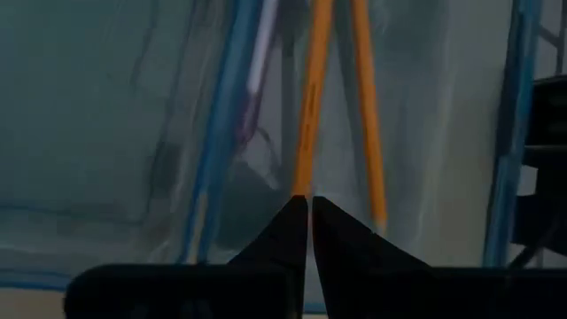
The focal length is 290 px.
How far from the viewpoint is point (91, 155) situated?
0.338 ft

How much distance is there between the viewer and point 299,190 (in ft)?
0.42

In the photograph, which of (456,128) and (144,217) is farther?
(456,128)

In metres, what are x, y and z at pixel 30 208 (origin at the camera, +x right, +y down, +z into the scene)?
(-0.086, 0.016, 0.096)

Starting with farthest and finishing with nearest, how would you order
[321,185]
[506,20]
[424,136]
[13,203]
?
1. [506,20]
2. [424,136]
3. [321,185]
4. [13,203]

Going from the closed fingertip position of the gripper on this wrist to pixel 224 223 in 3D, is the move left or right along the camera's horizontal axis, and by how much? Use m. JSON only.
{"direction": "left", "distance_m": 0.036}

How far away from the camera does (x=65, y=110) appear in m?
0.10

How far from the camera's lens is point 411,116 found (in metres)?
0.17

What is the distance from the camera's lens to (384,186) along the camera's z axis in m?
0.15

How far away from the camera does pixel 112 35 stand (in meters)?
0.11

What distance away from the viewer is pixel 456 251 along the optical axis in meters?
0.18

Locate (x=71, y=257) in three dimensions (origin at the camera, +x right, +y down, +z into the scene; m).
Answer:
(-0.076, 0.034, 0.100)

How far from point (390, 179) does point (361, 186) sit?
0.02 meters

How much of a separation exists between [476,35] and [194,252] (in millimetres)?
217

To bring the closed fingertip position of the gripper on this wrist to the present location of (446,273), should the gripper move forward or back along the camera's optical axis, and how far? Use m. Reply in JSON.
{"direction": "back", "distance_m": 0.073}

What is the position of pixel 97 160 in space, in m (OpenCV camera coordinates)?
(-0.069, -0.001, 0.103)

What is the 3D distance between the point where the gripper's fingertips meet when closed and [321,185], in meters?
0.03

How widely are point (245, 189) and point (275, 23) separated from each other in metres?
0.08

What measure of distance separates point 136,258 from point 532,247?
225 mm

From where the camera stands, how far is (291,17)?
0.13 metres

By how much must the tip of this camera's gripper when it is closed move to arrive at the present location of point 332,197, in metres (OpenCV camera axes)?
(0.013, -0.002, 0.030)

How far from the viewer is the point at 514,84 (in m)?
0.20

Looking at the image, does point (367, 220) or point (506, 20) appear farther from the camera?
point (506, 20)

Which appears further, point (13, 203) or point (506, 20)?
point (506, 20)

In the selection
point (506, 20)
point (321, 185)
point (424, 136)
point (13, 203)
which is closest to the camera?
point (13, 203)

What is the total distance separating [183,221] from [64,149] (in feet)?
0.16

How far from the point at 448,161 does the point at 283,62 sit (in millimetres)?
121
